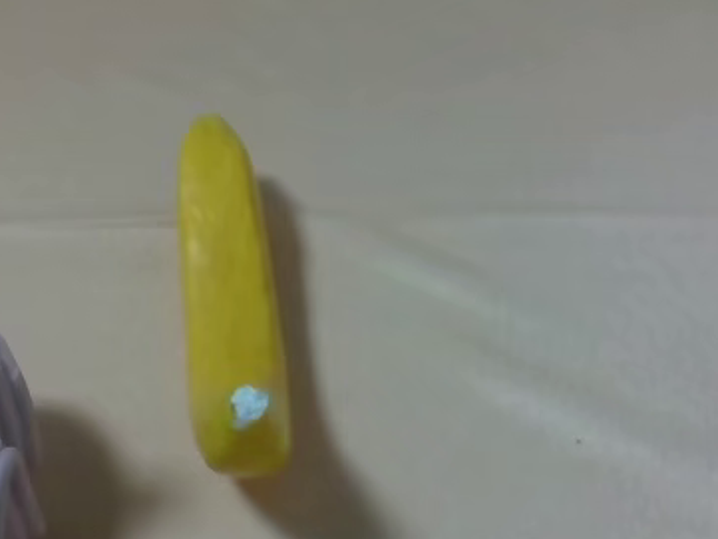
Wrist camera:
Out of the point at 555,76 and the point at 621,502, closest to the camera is the point at 621,502.
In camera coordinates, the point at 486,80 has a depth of 60.8 centimeters.
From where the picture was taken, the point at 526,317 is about 50.0 centimeters away.
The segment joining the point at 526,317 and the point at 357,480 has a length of 10.7 centimeters.
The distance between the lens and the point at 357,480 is 44.4 centimeters.
